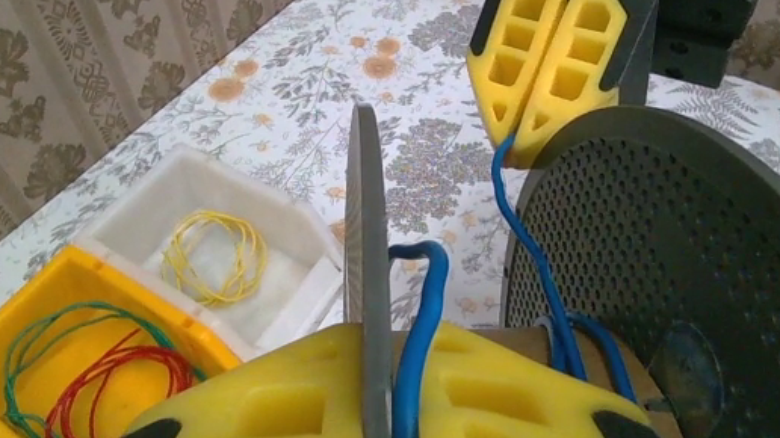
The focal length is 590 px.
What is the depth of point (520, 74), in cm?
19.5
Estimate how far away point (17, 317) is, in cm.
41.4
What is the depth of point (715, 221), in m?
0.108
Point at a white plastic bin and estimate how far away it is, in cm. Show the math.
Position in the image: (186, 181)
Edge pixels: (133, 184), (324, 315)
Apparent span = sqrt((324 - 133)^2 + (315 - 184)^2) = 232 px
Real span ≈ 19.0 cm
Depth = focal length * real span / apparent span = 590 * 19.0 / 232 = 48.3 cm
